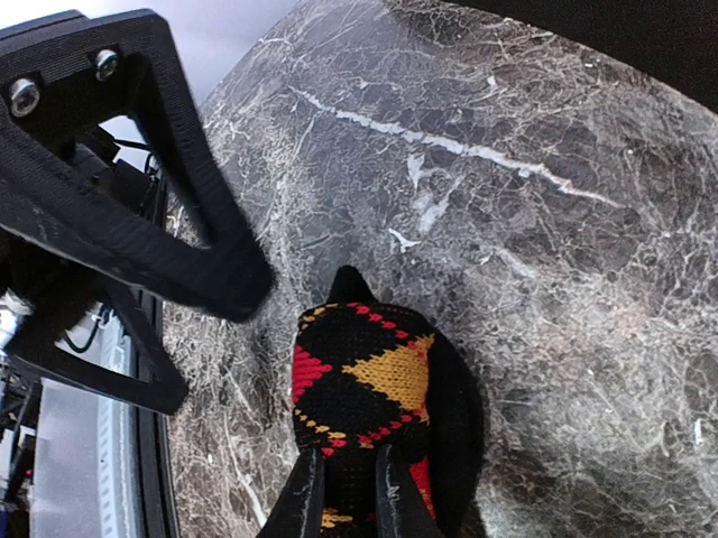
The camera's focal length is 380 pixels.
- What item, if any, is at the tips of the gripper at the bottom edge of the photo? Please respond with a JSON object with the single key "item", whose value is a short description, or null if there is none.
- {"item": "patterned knitted fabric, resembling a folded sock"}
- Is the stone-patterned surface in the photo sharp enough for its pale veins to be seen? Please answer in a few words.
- Yes, the veins are clearly visible.
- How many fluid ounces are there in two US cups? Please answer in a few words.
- 16 US fluid ounces.
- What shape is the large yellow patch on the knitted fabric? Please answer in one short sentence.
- The yellow patch is roughly diamond-shaped.
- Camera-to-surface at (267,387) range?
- 16.2 cm from the camera.
